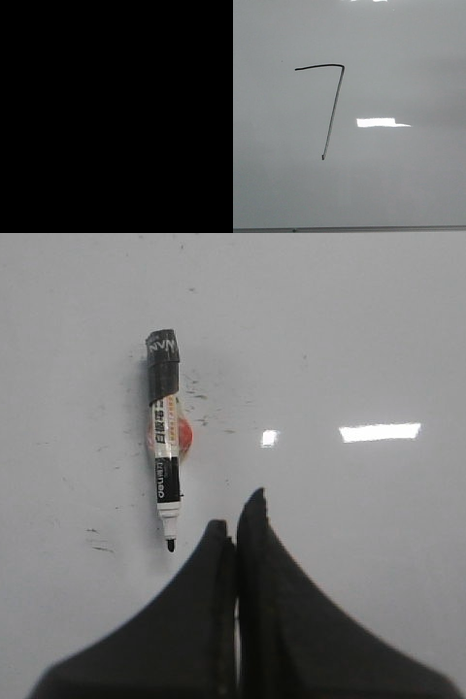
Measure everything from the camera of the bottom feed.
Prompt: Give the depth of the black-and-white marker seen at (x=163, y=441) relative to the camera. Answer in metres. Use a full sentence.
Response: Seen from the camera, the black-and-white marker seen at (x=163, y=441) lies at a depth of 0.294 metres.

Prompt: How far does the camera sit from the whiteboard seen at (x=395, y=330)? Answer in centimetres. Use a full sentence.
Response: The whiteboard seen at (x=395, y=330) lies at roughly 32.7 centimetres from the camera.

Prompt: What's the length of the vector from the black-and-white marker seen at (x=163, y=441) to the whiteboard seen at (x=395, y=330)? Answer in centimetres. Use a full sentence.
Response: As the crow flies, the black-and-white marker seen at (x=163, y=441) to the whiteboard seen at (x=395, y=330) is 17.8 centimetres.

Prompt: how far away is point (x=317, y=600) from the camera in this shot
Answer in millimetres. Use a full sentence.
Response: Point (x=317, y=600) has a depth from the camera of 84 millimetres.

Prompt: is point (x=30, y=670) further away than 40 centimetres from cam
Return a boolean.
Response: false

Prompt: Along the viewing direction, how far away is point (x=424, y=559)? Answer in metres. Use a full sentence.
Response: The depth of point (x=424, y=559) is 0.321 metres.

